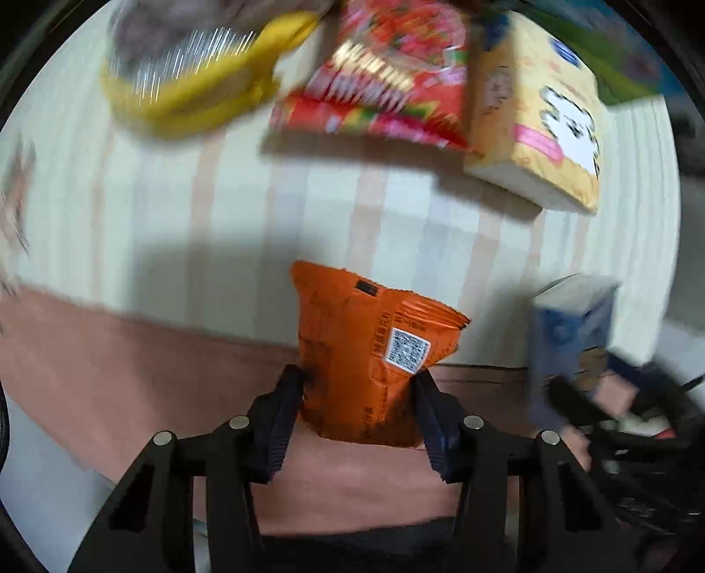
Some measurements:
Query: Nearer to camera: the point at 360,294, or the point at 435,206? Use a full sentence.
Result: From the camera's viewpoint, the closer of the point at 360,294 and the point at 435,206 is the point at 360,294.
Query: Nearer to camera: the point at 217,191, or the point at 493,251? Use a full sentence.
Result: From the camera's viewpoint, the closer of the point at 217,191 and the point at 493,251 is the point at 217,191.
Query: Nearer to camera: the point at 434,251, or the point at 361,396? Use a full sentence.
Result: From the camera's viewpoint, the closer of the point at 434,251 and the point at 361,396 is the point at 361,396.
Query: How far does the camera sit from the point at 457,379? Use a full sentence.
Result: The camera sees the point at 457,379 at a depth of 5.9 inches.
